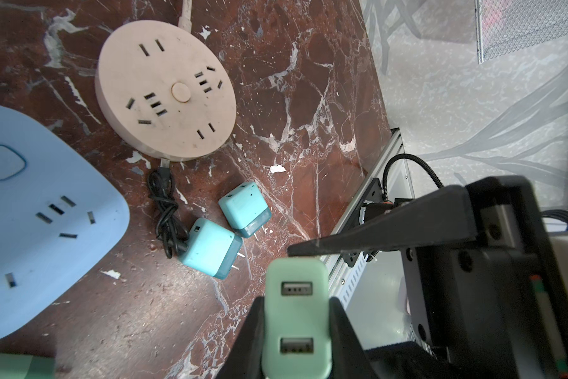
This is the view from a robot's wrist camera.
Moving leftward in the image from the green USB charger, is the gripper heading toward or away from the round pink power strip?
Toward

If a pan meant to centre the round pink power strip went the wrong way, which edge of the view would the round pink power strip drift toward, right or left?
Left

If a waterline drawn on the image rose steadily from its bottom edge, which of the round pink power strip or the green USB charger would it reach first?
The green USB charger

Turn the image upside down: which of the green USB charger or the round pink power strip would now appear lower?
The round pink power strip

